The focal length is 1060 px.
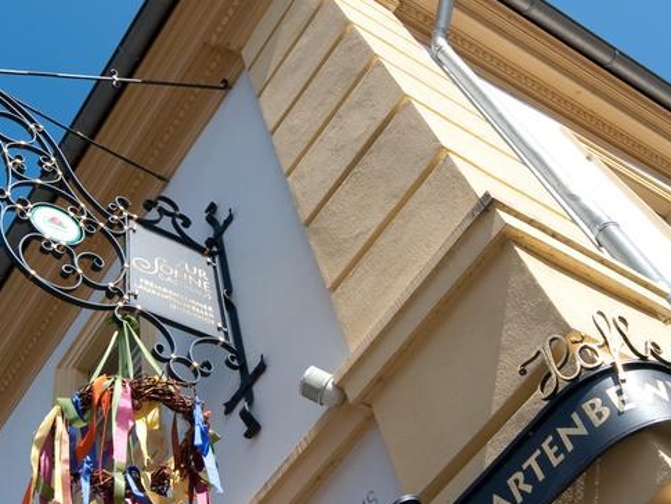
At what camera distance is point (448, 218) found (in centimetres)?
376

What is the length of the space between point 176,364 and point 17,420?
125 inches

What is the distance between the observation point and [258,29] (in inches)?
230

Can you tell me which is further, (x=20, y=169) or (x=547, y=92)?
(x=547, y=92)

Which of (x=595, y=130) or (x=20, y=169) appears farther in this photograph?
(x=595, y=130)

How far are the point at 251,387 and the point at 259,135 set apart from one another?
141 centimetres

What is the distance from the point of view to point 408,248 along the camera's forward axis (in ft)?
12.8

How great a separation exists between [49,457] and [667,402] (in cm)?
296

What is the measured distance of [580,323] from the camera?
3154mm

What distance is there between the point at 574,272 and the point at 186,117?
3452 millimetres

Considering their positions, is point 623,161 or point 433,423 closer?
point 433,423

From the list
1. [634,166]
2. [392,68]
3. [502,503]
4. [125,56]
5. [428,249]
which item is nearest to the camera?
[502,503]

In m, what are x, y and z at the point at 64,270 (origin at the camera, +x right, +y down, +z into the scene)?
(-1.20, 0.08, 4.63)

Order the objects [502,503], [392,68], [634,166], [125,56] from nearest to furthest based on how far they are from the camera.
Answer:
[502,503] < [392,68] < [125,56] < [634,166]

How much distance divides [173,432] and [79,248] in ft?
11.1

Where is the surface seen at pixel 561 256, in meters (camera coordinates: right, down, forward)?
(0.71, 0.01, 3.41)

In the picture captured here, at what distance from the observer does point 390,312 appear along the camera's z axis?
369 cm

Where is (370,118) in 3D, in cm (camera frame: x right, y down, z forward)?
(14, -57, 445)

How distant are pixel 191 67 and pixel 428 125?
2.48 m

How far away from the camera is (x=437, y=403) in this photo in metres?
3.40

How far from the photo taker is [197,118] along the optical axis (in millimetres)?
6255

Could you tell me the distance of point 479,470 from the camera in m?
3.17

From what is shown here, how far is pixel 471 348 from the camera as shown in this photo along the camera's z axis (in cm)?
338
